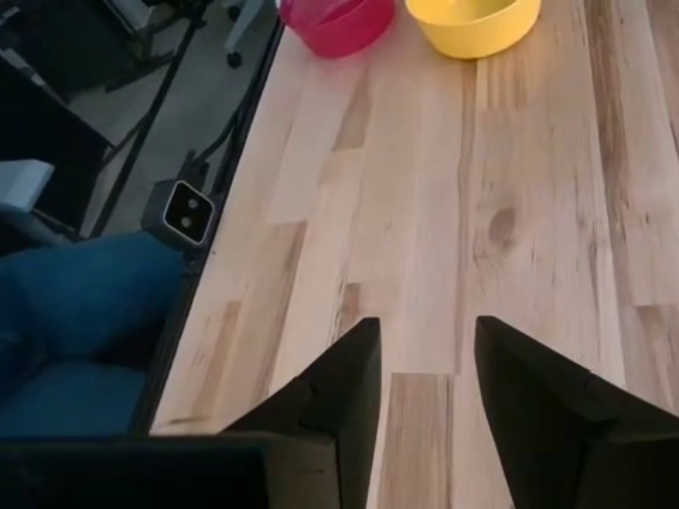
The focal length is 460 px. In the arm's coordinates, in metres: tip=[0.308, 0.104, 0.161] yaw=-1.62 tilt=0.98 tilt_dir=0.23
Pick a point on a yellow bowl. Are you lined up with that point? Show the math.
Yellow bowl: at (471, 27)
Where the gripper would land if it went straight down: (532, 453)
Gap right in the image ≈ 0.007 m (measured in the arm's xy plane; from this camera angle, the point appears left of the landing spot)
Gap up in the image ≈ 0.309 m
Image right, in the arm's axes = (cos(yaw), sin(yaw)) = (cos(-1.62), sin(-1.62)) = (-0.049, -0.999)
Image up, in the arm's axes = (-sin(yaw), cos(yaw)) = (0.999, -0.049)
Move = gap right × image right + gap up × image up = 0.007 × (-0.049, -0.999) + 0.309 × (0.999, -0.049) = (0.308, -0.022) m
Goal = tip + move = (0.308, 0.104) + (0.308, -0.022) = (0.616, 0.082) m
Length of the move = √(0.308² + (-0.022)²) = 0.309 m
Lined up (within 0.02 m)? 0.309 ≥ 0.02, so no
